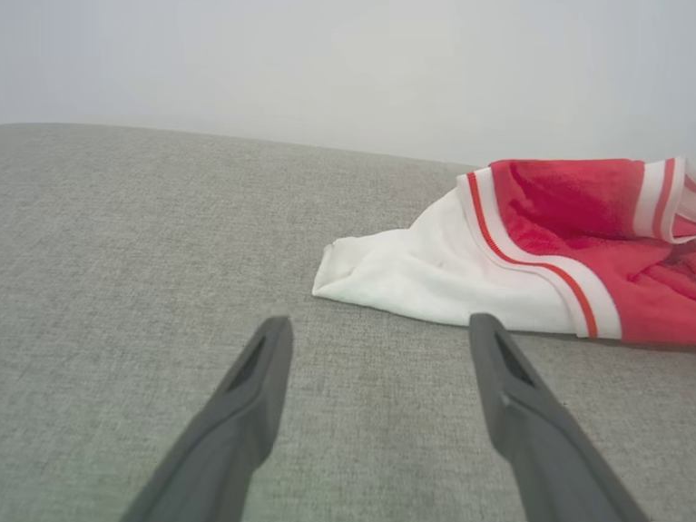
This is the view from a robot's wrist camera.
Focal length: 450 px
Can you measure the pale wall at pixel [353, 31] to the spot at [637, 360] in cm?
37.3 cm

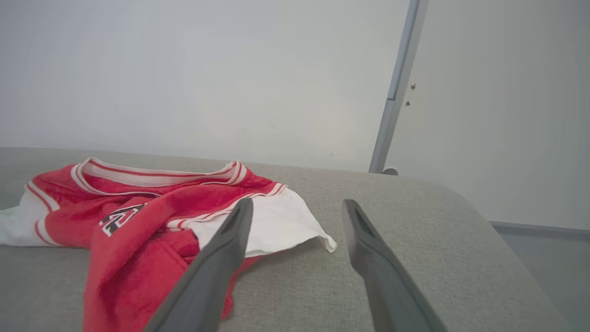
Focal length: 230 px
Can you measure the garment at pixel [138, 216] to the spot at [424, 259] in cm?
28.1 cm

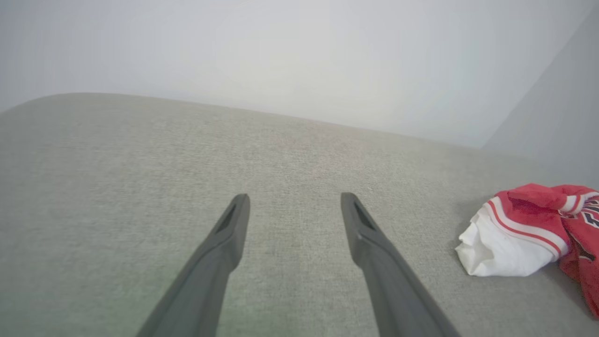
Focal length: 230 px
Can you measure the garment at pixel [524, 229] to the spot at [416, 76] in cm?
37.2 cm

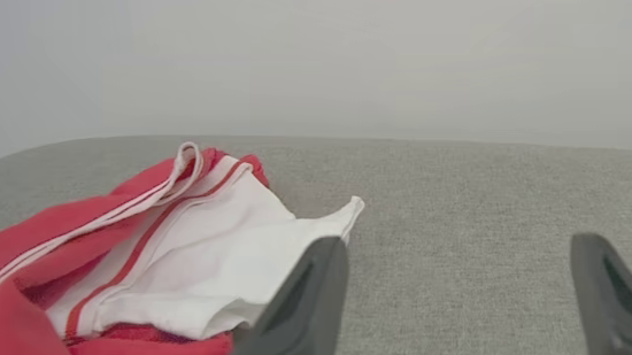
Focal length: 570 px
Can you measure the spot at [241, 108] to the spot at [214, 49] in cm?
5.9 cm

